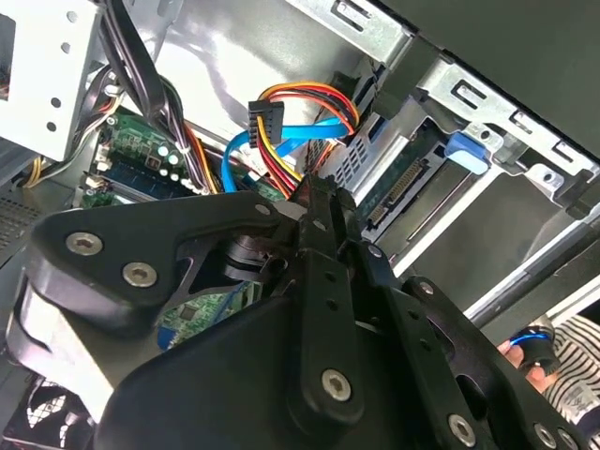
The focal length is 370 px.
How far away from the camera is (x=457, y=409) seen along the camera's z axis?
2.82 inches

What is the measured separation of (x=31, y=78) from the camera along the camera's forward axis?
0.125m

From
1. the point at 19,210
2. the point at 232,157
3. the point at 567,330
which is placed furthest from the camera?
the point at 567,330

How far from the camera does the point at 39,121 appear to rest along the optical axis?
13.3 cm

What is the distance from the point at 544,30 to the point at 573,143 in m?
0.045

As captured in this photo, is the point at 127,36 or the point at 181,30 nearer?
the point at 127,36

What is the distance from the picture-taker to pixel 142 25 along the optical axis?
20.9 centimetres

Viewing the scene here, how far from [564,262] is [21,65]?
22.4cm

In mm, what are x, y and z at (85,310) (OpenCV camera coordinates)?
(-40, 17, 70)

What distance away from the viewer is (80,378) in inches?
2.72

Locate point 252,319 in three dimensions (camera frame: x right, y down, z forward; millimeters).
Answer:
(-10, 21, 81)

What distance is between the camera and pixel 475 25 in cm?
10.7

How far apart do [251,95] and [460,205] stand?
189mm

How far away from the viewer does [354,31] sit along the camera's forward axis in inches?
4.42

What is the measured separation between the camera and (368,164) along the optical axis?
0.174 meters

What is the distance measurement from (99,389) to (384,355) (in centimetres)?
6.0

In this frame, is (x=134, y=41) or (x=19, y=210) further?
(x=19, y=210)

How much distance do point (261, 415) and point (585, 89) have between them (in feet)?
0.445

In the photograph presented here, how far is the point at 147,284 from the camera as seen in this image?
73 millimetres

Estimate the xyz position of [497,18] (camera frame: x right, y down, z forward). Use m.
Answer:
(0.057, -0.059, 0.106)

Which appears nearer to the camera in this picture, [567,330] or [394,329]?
[394,329]

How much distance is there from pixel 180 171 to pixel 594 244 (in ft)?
0.892

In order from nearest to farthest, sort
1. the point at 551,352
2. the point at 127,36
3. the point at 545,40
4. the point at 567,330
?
the point at 545,40 < the point at 127,36 < the point at 551,352 < the point at 567,330
